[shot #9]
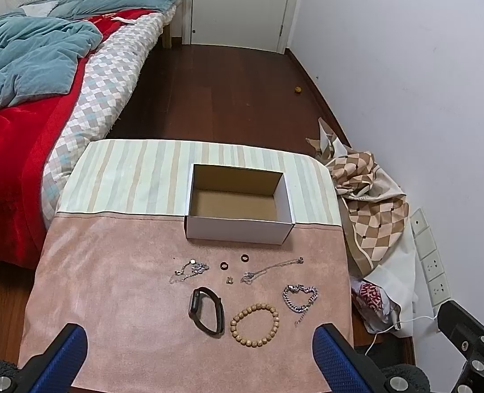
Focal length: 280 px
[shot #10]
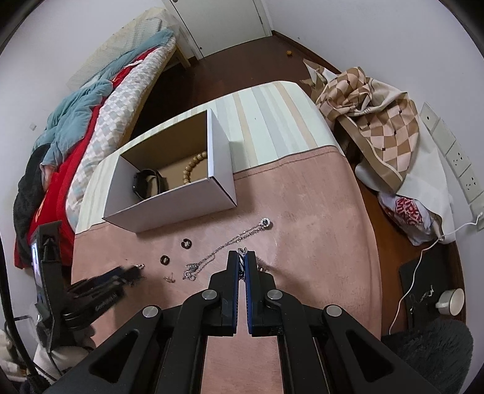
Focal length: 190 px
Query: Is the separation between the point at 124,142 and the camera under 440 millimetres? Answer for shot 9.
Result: nope
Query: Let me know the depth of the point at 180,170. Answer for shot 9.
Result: around 579 millimetres
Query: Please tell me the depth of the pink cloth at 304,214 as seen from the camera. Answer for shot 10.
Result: around 205 millimetres
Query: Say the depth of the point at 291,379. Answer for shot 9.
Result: around 353 millimetres
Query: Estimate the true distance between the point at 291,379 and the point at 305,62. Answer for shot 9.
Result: around 2185 millimetres
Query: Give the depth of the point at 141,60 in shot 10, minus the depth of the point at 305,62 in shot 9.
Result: -1025 millimetres
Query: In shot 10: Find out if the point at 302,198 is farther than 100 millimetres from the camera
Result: yep
